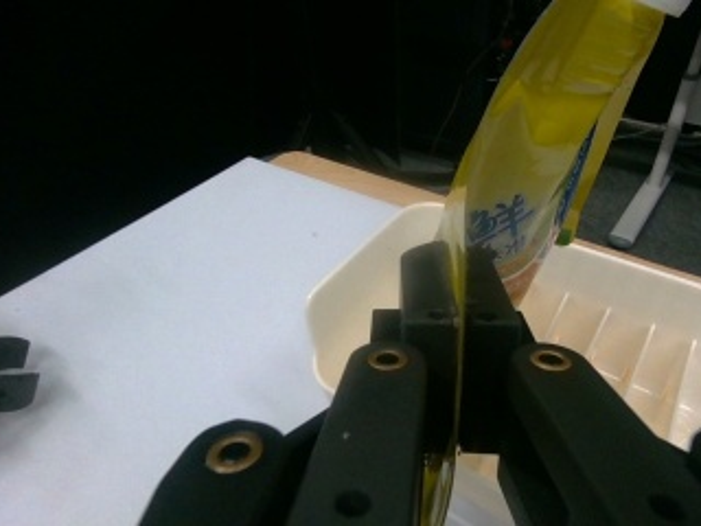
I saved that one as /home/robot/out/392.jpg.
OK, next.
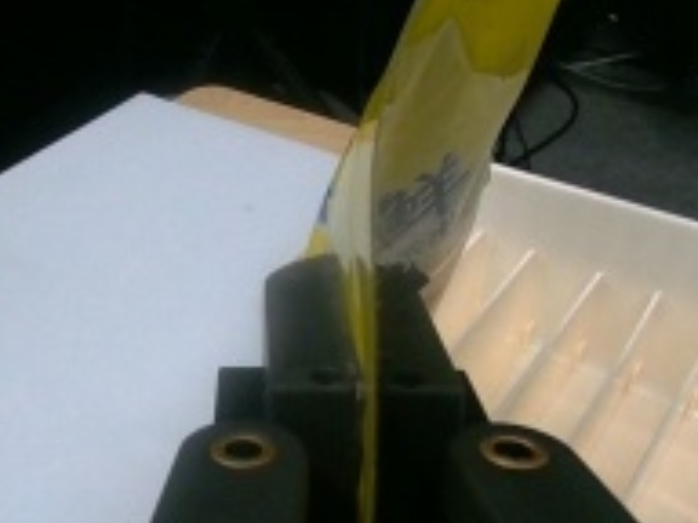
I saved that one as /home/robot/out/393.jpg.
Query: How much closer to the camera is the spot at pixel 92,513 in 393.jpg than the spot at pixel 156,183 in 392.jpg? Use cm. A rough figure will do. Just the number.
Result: 84
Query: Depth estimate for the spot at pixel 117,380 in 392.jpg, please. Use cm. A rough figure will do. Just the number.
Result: 36
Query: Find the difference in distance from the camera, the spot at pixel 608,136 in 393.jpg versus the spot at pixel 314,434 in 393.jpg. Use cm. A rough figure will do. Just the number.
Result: 180
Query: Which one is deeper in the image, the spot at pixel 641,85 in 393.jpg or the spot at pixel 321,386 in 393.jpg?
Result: spot at pixel 641,85 in 393.jpg
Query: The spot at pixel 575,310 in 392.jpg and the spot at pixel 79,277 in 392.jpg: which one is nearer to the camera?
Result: spot at pixel 575,310 in 392.jpg
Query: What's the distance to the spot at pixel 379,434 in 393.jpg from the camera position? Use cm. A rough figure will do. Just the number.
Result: 8
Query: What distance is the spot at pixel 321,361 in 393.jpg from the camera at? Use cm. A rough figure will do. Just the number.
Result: 8
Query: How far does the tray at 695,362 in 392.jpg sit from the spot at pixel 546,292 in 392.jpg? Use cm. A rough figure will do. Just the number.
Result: 9
